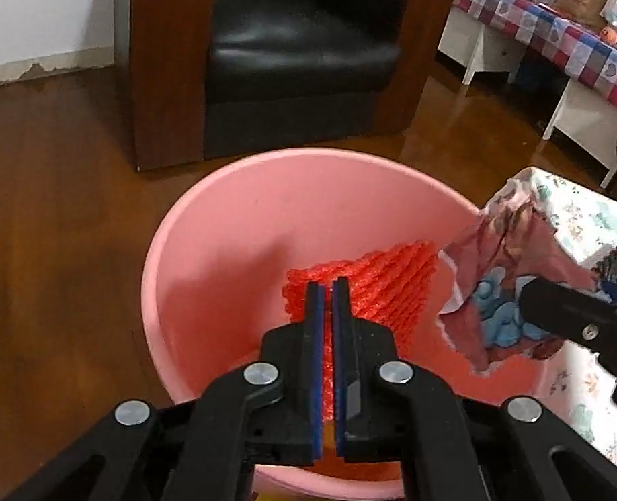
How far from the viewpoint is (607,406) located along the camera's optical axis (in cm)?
21.4

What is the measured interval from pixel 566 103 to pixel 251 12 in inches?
52.46

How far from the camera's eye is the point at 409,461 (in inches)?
2.60

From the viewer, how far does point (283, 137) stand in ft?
3.670

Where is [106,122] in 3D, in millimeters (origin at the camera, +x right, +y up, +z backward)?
(-623, 368, -1116)

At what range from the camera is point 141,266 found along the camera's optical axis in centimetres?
80.6

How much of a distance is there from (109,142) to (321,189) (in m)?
0.985

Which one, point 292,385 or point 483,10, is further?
point 483,10

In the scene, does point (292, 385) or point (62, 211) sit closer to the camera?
point (292, 385)

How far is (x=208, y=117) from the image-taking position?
953 millimetres

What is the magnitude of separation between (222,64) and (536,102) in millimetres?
1791

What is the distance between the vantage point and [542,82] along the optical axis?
6.128 ft

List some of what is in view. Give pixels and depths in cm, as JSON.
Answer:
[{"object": "armchair", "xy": [285, 12], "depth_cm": 105.8}, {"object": "glossy wood floor", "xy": [23, 227], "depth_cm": 79.4}]

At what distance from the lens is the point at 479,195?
120.0cm

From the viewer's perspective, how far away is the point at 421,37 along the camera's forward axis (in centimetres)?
105.5

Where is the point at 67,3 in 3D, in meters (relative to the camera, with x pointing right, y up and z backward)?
(-0.895, 0.846, -1.112)

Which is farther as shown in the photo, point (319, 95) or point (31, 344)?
point (319, 95)

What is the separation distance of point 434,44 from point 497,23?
756 millimetres
